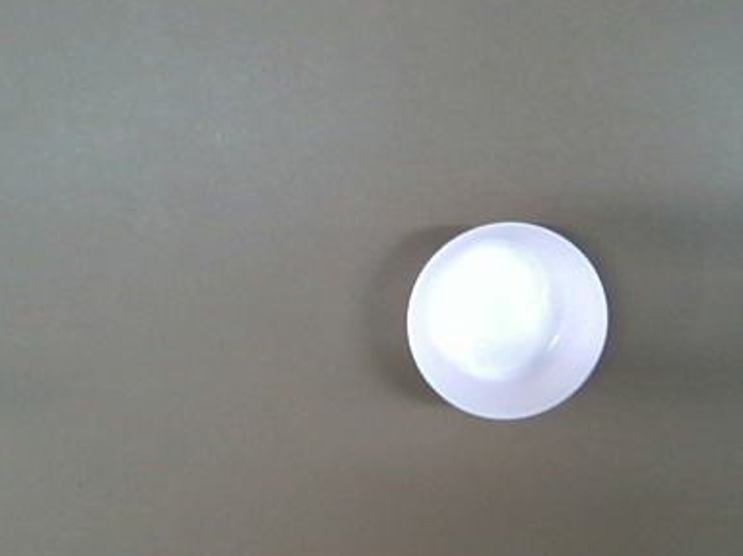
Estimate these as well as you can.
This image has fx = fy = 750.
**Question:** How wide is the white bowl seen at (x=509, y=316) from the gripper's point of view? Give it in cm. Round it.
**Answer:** Around 12 cm.

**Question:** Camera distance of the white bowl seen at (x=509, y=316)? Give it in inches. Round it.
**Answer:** Around 19 in.

